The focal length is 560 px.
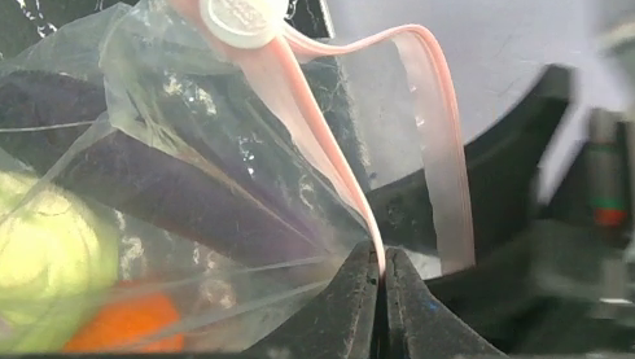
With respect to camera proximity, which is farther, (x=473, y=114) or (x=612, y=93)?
(x=473, y=114)

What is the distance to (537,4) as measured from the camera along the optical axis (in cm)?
58.1

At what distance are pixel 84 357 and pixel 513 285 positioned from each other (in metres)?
0.127

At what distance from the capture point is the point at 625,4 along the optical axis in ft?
0.402

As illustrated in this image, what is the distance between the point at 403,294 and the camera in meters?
0.104

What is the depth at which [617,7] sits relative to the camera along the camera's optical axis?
0.407 ft

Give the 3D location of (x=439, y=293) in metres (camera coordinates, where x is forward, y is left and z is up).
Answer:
(0.172, -0.039, -0.036)

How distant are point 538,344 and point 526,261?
0.027m

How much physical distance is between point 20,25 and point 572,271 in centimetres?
39.5

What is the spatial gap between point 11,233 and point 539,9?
54.0 centimetres

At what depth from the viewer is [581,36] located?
56.5cm

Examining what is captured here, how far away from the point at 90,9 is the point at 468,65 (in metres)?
0.401

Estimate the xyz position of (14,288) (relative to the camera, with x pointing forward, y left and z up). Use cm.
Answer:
(23.2, 11.6, -4.3)

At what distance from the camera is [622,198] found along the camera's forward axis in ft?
0.500

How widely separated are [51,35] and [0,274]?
9.31 inches

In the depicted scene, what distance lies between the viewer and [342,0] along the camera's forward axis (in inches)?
28.00

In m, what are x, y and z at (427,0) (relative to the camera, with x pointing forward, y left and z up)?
(0.652, -0.130, 0.210)

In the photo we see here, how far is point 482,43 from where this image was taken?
24.72 inches

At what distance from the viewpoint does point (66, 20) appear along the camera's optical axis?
43.1cm
